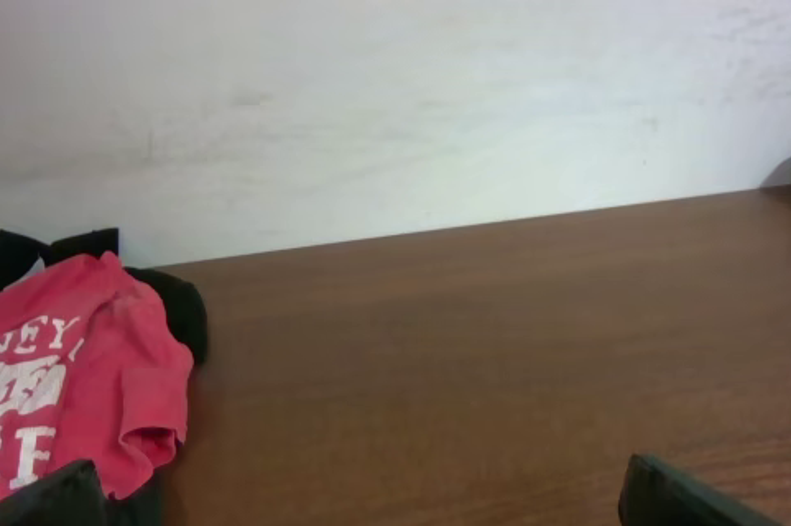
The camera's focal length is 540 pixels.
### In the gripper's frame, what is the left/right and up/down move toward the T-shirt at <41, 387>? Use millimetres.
In the tool frame, pointing the fingers straight at the T-shirt at <41, 387> calls for a shift of 220 millimetres to the left and 142 millimetres down.

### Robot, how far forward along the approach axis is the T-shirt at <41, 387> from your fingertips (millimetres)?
225 millimetres in the pointing direction.

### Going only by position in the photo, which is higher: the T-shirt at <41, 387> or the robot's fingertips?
The T-shirt at <41, 387> is higher in the photo.

